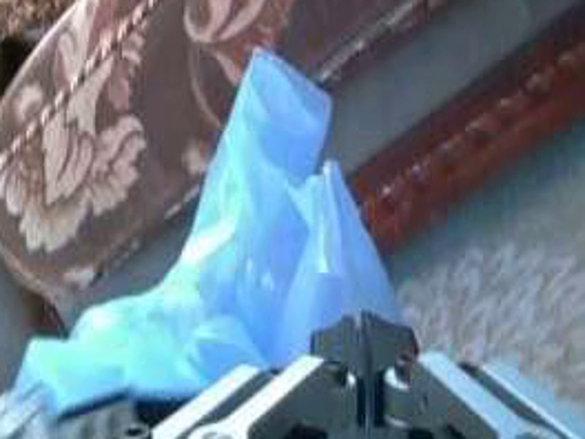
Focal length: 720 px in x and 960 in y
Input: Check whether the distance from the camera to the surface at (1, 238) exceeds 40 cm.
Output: Yes.
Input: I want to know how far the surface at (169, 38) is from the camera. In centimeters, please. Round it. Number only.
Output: 77
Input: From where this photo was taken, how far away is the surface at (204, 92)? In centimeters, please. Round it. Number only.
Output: 77
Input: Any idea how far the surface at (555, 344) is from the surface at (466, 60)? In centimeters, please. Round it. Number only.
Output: 25
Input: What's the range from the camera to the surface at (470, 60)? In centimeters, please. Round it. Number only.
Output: 82
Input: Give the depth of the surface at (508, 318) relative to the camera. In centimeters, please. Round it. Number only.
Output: 79
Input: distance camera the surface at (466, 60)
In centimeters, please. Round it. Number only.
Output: 82
